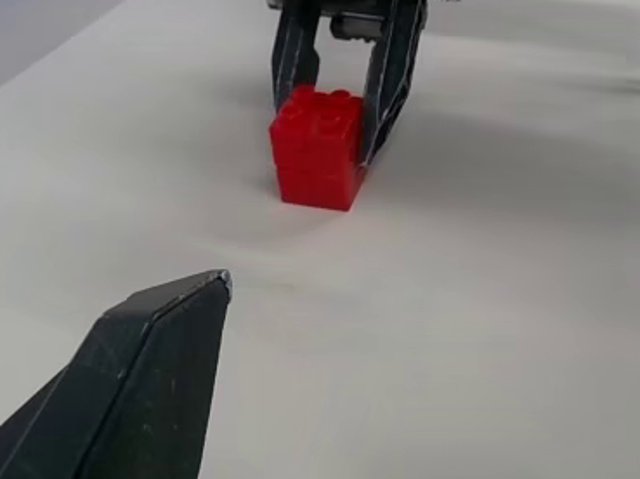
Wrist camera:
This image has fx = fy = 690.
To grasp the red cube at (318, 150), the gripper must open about 1.4 in.
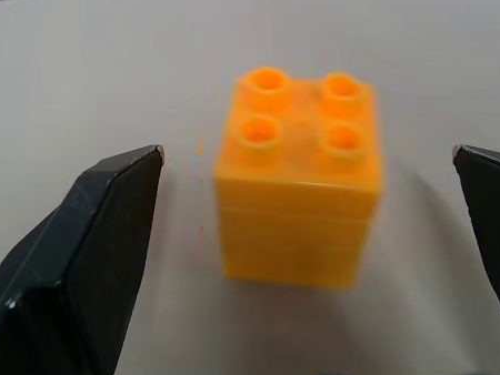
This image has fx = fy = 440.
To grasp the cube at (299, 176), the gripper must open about 1.2 in.
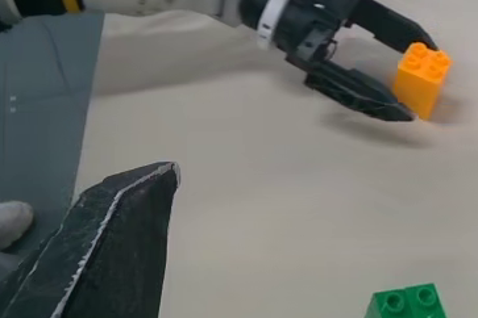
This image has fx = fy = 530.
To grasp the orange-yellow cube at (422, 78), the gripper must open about 1.3 in.
